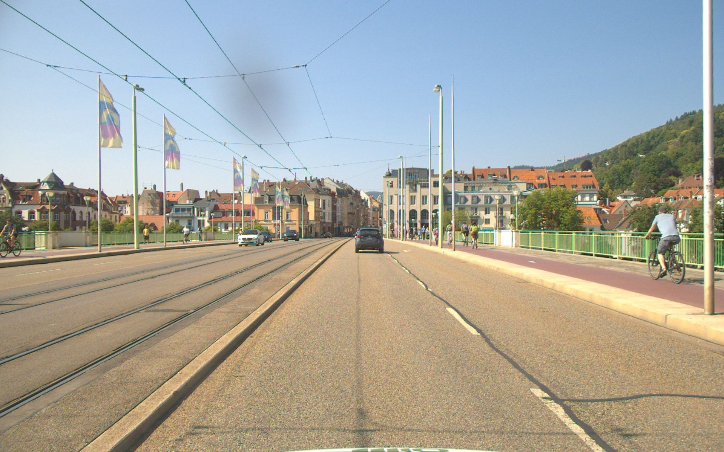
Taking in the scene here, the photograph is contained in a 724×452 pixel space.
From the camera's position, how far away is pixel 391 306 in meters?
11.5

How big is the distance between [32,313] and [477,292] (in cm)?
923

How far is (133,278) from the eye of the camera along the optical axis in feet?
55.0

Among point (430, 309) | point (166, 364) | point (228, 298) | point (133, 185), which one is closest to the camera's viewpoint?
point (166, 364)

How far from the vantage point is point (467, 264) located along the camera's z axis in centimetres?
2557

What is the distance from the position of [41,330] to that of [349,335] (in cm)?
419

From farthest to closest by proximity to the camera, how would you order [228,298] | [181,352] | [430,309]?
[228,298], [430,309], [181,352]

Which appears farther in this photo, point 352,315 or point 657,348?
point 352,315

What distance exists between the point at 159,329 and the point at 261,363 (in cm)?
253

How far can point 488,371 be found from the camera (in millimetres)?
6519

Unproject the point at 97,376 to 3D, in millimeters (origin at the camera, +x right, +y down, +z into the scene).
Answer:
(-2571, 1394, 5785)

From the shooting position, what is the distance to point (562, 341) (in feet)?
27.0

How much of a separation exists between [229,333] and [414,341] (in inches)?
95.1

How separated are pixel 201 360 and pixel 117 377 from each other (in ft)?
2.87

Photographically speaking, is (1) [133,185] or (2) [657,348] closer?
(2) [657,348]

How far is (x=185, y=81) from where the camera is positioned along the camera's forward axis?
1652 centimetres

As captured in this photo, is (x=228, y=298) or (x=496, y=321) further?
(x=228, y=298)

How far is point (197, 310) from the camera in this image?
34.1 feet

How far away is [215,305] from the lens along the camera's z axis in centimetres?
1094

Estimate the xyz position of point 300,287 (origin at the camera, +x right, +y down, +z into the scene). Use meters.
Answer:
(-1.63, 1.51, 14.69)

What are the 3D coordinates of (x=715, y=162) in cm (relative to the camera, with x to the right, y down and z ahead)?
(551, -91, 966)

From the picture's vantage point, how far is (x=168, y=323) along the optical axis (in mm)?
8990

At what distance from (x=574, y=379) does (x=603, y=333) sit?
3057 millimetres
